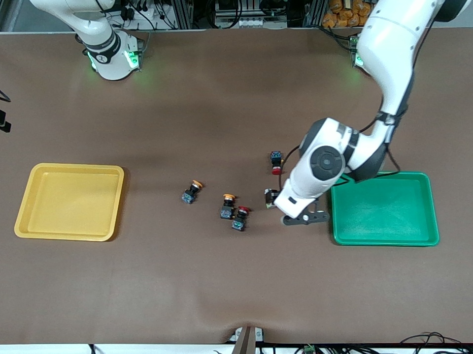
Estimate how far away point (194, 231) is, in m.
1.068
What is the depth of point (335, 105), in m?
1.222
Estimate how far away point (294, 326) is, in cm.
95.5
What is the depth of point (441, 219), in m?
1.061
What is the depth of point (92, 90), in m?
1.267
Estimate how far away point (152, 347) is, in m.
0.953
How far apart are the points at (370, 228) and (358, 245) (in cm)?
7.5
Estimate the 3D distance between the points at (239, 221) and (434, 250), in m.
0.634
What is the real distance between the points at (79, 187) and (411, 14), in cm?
108.7
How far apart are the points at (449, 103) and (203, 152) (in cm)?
94.9
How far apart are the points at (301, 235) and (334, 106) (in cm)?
51.3
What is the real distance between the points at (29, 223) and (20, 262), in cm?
12.8
